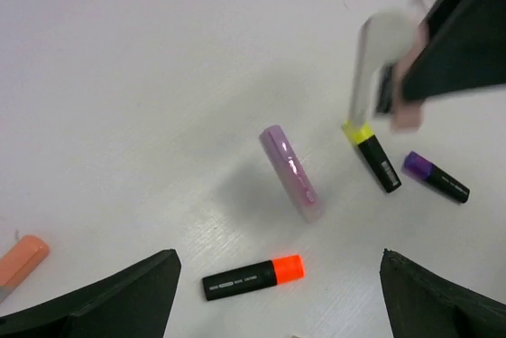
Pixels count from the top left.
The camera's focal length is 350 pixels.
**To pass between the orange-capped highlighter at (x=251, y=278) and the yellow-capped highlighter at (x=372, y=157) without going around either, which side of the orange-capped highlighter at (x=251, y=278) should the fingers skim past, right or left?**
right

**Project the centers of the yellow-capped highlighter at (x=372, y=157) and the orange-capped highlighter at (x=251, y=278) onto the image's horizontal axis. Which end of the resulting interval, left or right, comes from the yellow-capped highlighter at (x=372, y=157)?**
right

